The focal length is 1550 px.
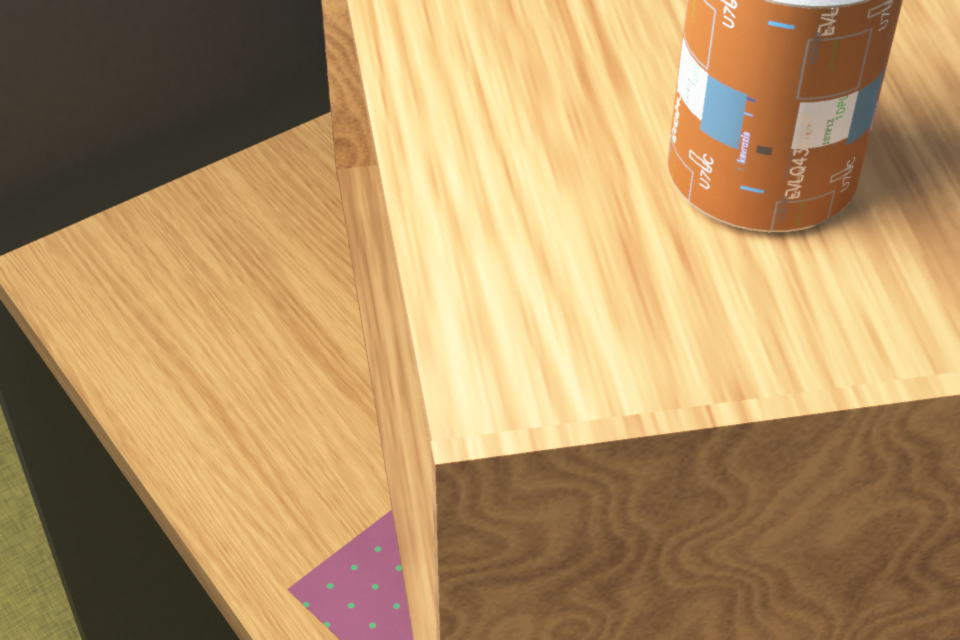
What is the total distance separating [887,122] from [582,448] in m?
0.213

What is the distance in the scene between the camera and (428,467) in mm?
861

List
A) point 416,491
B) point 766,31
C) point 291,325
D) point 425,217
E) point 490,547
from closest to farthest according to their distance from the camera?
point 766,31, point 490,547, point 425,217, point 416,491, point 291,325

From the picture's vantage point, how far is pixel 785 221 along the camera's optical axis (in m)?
0.576

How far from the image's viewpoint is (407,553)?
2.696 feet

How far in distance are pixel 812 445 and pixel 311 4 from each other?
0.631 metres

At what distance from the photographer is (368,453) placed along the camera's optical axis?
88.0 centimetres

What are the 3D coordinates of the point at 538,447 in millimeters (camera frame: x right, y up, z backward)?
(19, -42, -514)

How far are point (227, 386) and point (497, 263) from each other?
378 millimetres

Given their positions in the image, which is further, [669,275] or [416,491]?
[416,491]

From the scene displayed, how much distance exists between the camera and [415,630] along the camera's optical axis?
790 mm

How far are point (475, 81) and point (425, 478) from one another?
0.281 meters

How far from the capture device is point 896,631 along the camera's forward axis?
64.5 centimetres

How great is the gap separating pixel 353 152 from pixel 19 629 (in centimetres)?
93.0

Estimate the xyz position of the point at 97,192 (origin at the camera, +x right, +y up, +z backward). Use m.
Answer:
(-0.259, 0.086, -1.052)

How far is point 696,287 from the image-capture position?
1.856ft

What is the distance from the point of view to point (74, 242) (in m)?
0.995

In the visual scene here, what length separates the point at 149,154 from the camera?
3.476ft

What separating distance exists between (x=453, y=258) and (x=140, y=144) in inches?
20.90

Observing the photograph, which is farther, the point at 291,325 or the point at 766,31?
the point at 291,325

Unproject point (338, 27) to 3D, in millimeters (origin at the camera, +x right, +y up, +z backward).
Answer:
(-86, 179, -947)

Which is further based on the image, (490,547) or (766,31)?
(490,547)

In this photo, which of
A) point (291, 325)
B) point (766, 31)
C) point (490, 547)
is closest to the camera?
point (766, 31)
